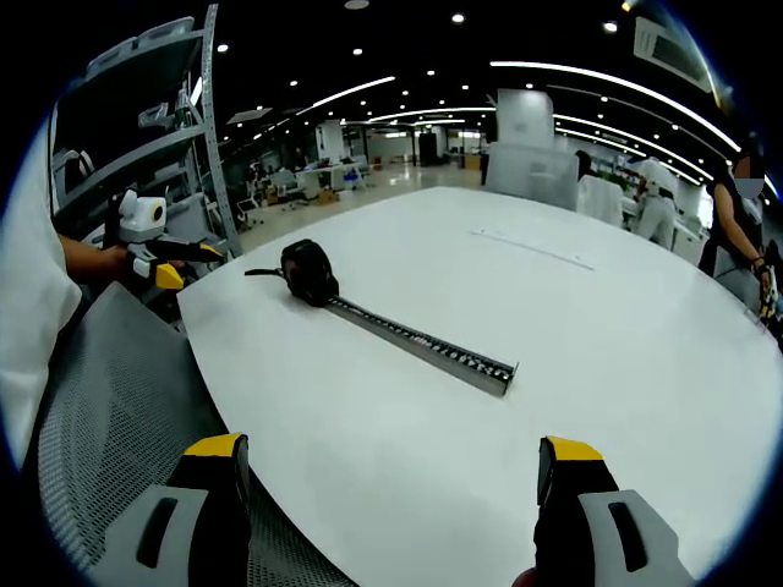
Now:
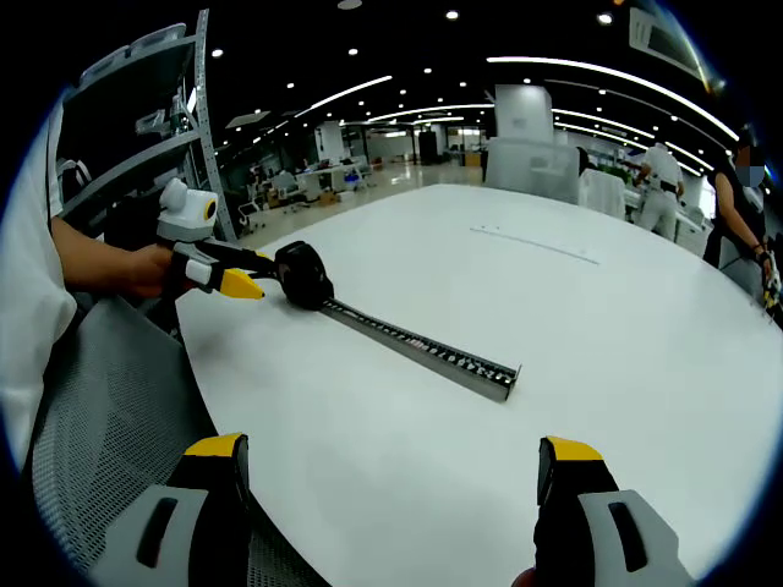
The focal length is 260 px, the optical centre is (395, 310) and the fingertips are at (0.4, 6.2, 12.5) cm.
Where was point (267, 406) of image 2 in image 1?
[271, 399]
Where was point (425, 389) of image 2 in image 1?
[426, 385]
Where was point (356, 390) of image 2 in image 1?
[362, 384]
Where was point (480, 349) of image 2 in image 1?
[479, 347]
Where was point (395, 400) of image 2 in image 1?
[400, 393]
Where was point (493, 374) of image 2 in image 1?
[492, 371]
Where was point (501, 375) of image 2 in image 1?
[499, 371]
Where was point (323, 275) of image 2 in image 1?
[329, 273]
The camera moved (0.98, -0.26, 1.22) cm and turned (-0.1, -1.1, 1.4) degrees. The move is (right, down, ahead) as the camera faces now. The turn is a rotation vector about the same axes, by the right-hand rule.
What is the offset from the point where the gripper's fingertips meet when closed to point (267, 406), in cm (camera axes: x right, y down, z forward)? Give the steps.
In image 1: (271, 399)
Lens distortion: too large to triangulate
Depth by eye ≈ 20.8 cm
Right of the camera ≈ -11.9 cm
Down from the camera ≈ 9.0 cm
From the fingertips = (right, down, depth) − fingertips = (-11.9, 9.0, 20.8) − (0.4, 6.2, 12.5) = (-12.3, 2.8, 8.3) cm
Between the fingers? no
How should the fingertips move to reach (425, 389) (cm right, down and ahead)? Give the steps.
In image 1: (426, 385)
Lens distortion: small
Without the rotation = (426, 385) rotated by (0.1, 1.1, -1.4) degrees = (433, 384)
Parallax in x = 433 − 425 = 8 px, too small to triangulate
Depth by eye ≈ 21.1 cm
Right of the camera ≈ 2.5 cm
Down from the camera ≈ 6.7 cm
From the fingertips = (right, down, depth) − fingertips = (2.5, 6.7, 21.1) − (0.4, 6.2, 12.5) = (2.1, 0.5, 8.6) cm
Between the fingers? no
